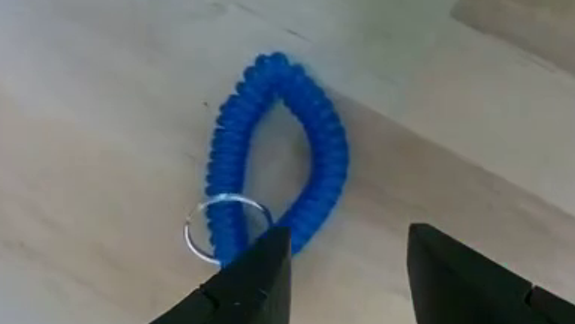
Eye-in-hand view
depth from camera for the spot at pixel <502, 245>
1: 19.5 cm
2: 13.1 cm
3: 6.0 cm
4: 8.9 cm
2
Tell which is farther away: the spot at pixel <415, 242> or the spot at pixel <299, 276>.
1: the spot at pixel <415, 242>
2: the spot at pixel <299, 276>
2
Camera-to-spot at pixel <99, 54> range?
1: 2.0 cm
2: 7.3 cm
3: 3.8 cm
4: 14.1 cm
4
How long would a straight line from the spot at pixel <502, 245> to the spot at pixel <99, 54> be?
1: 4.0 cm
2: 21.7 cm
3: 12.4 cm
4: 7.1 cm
3
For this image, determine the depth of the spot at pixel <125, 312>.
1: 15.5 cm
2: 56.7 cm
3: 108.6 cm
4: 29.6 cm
1
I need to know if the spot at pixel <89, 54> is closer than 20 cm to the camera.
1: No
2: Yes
2
